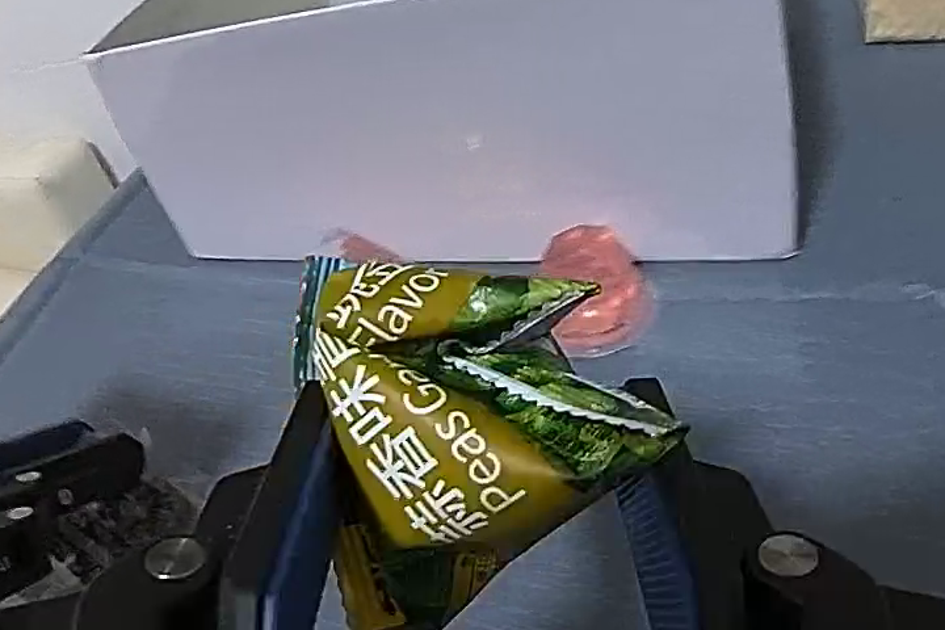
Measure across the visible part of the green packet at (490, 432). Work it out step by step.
Real size ≈ 4.0 cm
Edges: (347, 463), (640, 401)
Size in the image = √((640 − 347)² + (463 − 401)²) = 299 px
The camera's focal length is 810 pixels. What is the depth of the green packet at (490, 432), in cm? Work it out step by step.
Distance = focal length × real size ÷ size in the image = 810 × 4.0 ÷ 299 = 10.8 cm
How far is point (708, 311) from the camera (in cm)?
27.8
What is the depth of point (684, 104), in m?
0.256
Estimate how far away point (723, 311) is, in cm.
27.6
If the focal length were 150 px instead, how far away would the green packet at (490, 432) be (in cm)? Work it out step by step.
Distance = focal length × real size ÷ size in the image = 150 × 4.0 ÷ 299 = 2.0 cm
